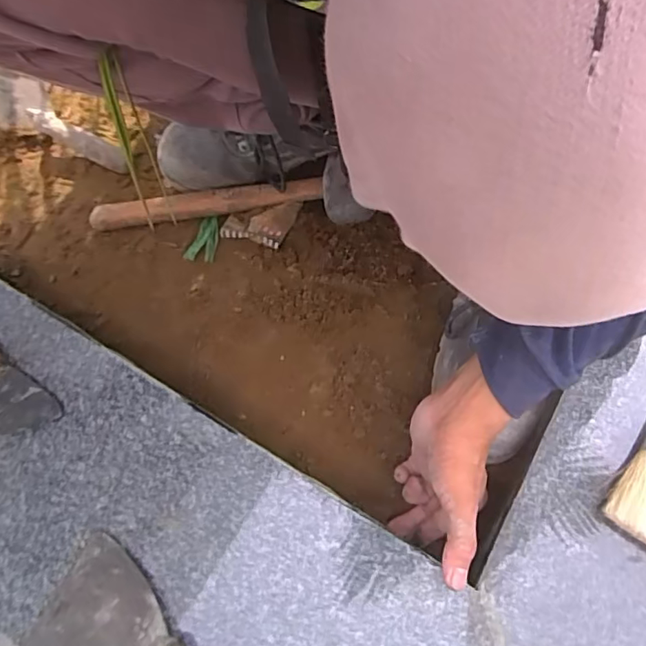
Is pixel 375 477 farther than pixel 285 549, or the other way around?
pixel 375 477

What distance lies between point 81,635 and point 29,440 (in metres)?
0.159

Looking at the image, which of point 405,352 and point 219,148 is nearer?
point 405,352

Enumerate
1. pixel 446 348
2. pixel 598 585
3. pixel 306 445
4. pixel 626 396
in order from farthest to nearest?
pixel 306 445 > pixel 446 348 > pixel 626 396 > pixel 598 585

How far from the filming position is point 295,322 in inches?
21.97

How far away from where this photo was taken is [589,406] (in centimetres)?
39.1

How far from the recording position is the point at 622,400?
0.387m

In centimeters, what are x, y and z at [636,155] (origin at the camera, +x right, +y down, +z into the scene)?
(6.1, -3.3, 9.3)

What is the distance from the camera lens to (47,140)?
0.733 metres

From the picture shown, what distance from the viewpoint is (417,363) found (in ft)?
1.679

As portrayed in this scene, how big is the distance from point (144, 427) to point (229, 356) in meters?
0.135

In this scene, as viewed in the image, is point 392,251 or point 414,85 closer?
point 414,85

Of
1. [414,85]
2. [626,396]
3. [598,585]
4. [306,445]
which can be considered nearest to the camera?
[414,85]

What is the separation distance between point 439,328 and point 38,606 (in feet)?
1.308

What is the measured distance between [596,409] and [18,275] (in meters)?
0.639

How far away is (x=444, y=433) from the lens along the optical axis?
1.264ft

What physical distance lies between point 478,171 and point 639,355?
0.377 meters

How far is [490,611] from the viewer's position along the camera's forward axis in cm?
35.4

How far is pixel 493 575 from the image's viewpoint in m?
0.362

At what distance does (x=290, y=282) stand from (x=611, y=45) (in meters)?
0.497

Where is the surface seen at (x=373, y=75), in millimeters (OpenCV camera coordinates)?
(11, -52, 108)

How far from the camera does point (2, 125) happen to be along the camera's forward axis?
74.6 cm

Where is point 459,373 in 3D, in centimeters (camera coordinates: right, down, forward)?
(11.1, 4.0, 40.3)
